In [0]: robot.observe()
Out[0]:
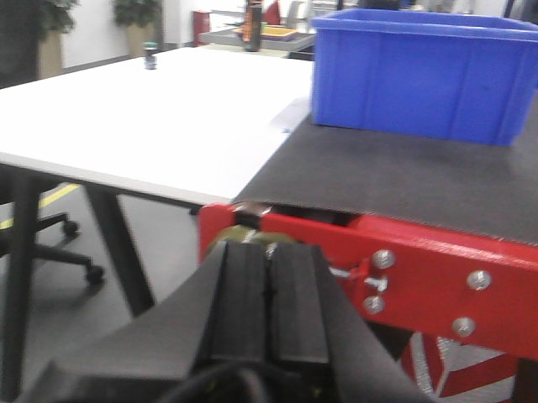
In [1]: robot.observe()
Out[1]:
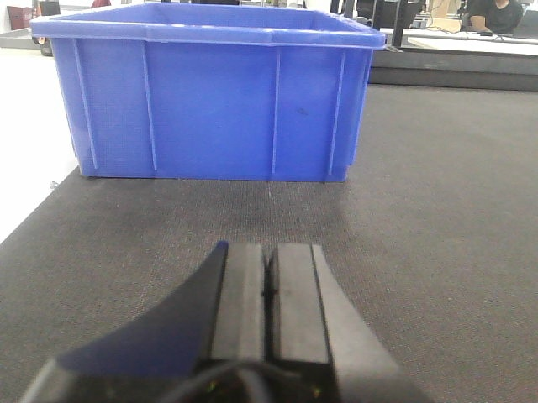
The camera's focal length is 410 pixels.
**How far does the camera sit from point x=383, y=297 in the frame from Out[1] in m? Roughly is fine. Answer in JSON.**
{"estimate_m": 0.31}

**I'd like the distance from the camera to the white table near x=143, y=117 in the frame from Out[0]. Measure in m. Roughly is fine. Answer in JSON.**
{"estimate_m": 0.81}

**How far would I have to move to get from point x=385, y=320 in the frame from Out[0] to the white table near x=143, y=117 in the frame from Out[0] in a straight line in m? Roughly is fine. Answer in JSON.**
{"estimate_m": 0.60}

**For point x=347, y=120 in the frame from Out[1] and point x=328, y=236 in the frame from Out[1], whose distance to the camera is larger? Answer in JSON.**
{"estimate": "point x=347, y=120 in the frame from Out[1]"}

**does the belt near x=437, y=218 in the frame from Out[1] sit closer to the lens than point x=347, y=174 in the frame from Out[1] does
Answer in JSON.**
{"estimate": true}

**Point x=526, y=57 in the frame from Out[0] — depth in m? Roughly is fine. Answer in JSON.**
{"estimate_m": 0.57}

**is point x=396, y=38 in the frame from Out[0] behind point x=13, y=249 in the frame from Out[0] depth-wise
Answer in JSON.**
{"estimate": false}

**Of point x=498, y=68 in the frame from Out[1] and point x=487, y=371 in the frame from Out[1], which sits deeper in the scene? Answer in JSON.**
{"estimate": "point x=498, y=68 in the frame from Out[1]"}

